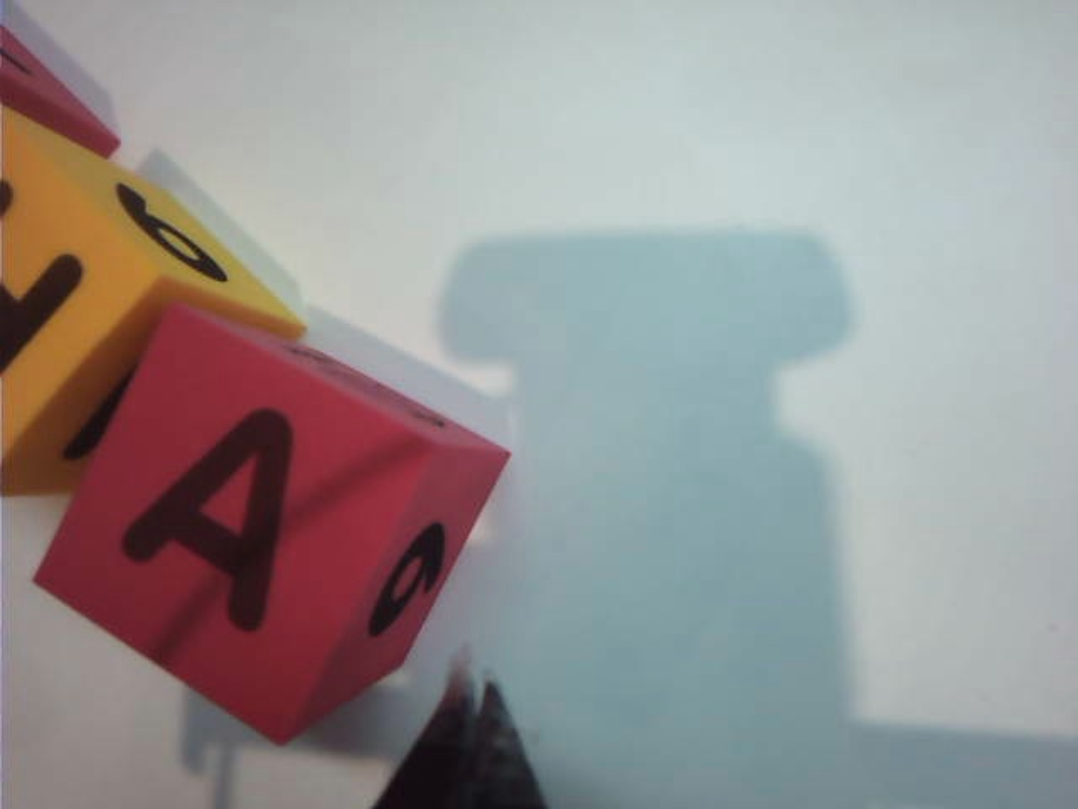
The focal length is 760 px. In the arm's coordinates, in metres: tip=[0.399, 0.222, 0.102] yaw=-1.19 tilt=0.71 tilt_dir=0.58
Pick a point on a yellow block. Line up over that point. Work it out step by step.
Yellow block: at (103, 248)
Spot straight below the gripper: (560, 628)
Error right in the image ≈ -0.068 m
Error up in the image ≈ 0.065 m
Image right, in the arm's axes = (cos(yaw), sin(yaw)) = (cos(-1.19), sin(-1.19)) = (0.372, -0.928)
Image up, in the arm's axes = (-sin(yaw), cos(yaw)) = (0.928, 0.372)
Move = error right × image right + error up × image up = -0.068 × (0.372, -0.928) + 0.065 × (0.928, 0.372) = (0.035, 0.087) m
Target = tip + move = (0.399, 0.222) + (0.035, 0.087) = (0.434, 0.309) m
Distance to move = √(0.035² + 0.087²) = 0.094 m
Lined up to begin with (within 0.02 m)? 0.094 ≥ 0.02, so no
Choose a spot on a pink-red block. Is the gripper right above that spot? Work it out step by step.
Pink-red block: at (272, 518)
Spot straight below the gripper: (560, 628)
Error right in the image ≈ -0.035 m
Error up in the image ≈ 0.022 m
Image right, in the arm's axes = (cos(yaw), sin(yaw)) = (cos(-1.19), sin(-1.19)) = (0.372, -0.928)
Image up, in the arm's axes = (-sin(yaw), cos(yaw)) = (0.928, 0.372)
Move = error right × image right + error up × image up = -0.035 × (0.372, -0.928) + 0.022 × (0.928, 0.372) = (0.007, 0.041) m
Target = tip + move = (0.399, 0.222) + (0.007, 0.041) = (0.406, 0.263) m
Distance to move = √(0.007² + 0.041²) = 0.042 m
Lined up (within 0.02 m)? 0.042 ≥ 0.02, so no
